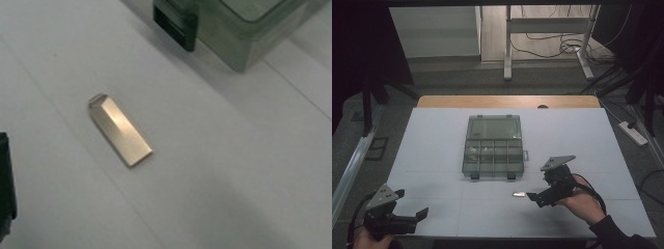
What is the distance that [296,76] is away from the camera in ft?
0.58

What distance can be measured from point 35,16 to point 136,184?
0.11 meters

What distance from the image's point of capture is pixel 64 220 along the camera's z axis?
0.16 meters

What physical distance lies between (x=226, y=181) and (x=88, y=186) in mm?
60

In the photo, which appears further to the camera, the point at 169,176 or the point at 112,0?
the point at 112,0

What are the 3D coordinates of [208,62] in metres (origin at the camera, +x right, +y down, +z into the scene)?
(0.021, -0.030, 0.183)

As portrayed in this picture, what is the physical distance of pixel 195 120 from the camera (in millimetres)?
173

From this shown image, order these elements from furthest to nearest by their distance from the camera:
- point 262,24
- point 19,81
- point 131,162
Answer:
point 19,81 → point 131,162 → point 262,24

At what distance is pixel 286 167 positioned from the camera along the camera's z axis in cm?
16.1

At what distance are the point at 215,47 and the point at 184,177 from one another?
0.06 m

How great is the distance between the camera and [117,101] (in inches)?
7.05

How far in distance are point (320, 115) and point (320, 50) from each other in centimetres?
3.5

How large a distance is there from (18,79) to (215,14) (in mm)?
104

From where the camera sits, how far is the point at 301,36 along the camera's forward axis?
18.5 cm

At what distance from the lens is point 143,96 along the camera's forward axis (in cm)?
17.9

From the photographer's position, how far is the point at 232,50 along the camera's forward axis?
0.16 m

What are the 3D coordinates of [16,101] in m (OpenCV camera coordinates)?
(-0.074, -0.011, 0.183)

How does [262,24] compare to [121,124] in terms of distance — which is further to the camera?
[121,124]

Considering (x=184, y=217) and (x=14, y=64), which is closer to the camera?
(x=184, y=217)

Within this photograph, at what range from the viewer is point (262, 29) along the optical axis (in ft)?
0.48

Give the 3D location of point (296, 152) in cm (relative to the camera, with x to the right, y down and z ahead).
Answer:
(5.7, 1.2, 16.4)

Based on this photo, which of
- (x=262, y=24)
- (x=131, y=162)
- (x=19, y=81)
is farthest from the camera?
(x=19, y=81)
